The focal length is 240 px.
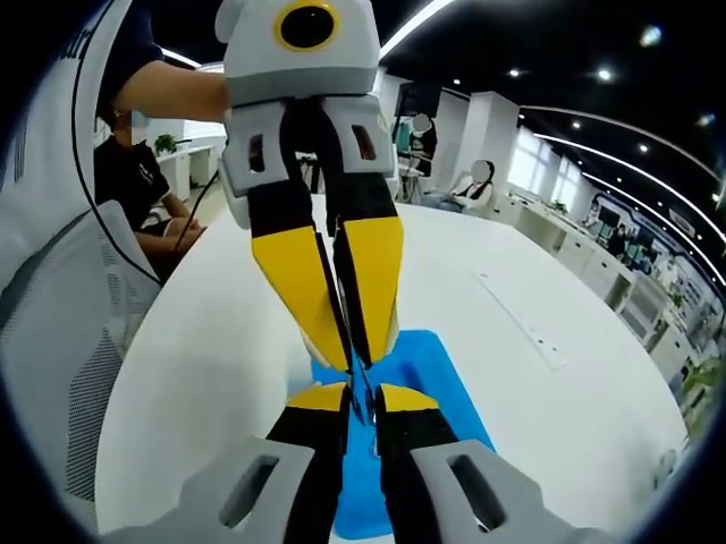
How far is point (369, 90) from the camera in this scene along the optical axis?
101 mm

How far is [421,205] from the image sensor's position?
7.840ft

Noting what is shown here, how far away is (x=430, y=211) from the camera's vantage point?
86.3cm

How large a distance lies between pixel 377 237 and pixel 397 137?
6.733ft

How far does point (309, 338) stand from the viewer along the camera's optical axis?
0.222ft

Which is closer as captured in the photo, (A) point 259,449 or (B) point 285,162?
(A) point 259,449

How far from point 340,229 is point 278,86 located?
84 mm

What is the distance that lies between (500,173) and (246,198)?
4866mm

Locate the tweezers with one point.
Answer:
[337,298]

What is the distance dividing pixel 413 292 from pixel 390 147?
304 mm

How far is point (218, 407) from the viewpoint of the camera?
6.48 inches

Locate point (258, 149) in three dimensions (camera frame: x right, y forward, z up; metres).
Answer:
(-0.045, 0.084, 0.054)

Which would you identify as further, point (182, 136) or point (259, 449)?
point (182, 136)

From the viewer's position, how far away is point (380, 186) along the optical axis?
0.284ft

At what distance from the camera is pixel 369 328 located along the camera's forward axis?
0.07 metres

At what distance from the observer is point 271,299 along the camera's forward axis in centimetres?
30.5

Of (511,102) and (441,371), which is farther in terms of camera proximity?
(511,102)

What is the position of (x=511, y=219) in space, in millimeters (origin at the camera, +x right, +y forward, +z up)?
(1997, 2780, 801)
